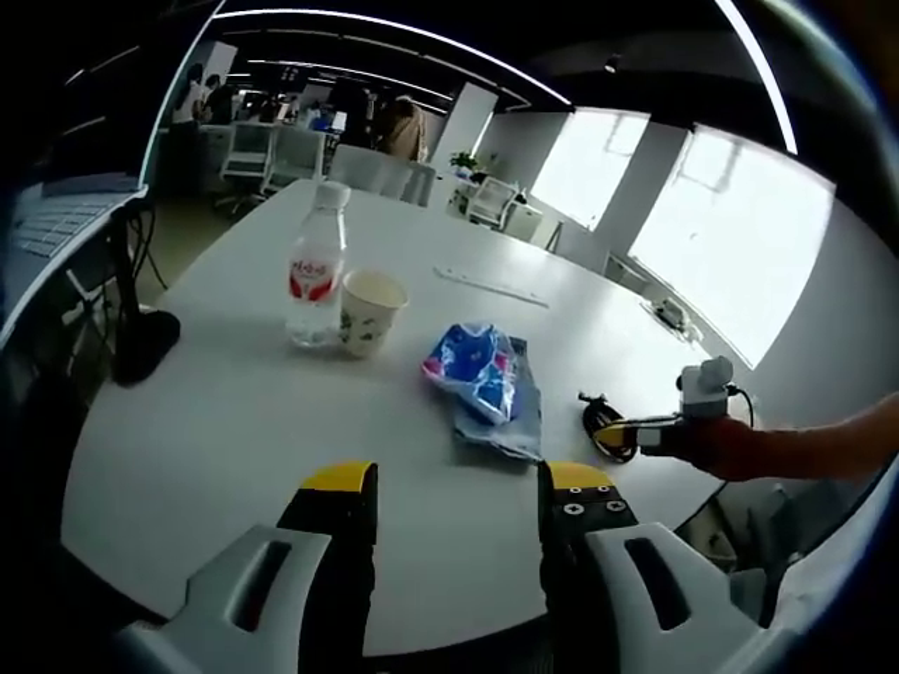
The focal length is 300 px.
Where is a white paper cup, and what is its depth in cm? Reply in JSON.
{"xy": [360, 333], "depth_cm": 29.6}
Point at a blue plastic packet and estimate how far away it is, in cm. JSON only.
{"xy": [469, 364], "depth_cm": 35.0}
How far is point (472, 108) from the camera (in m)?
4.502
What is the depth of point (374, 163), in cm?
100.7
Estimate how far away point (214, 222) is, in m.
1.765
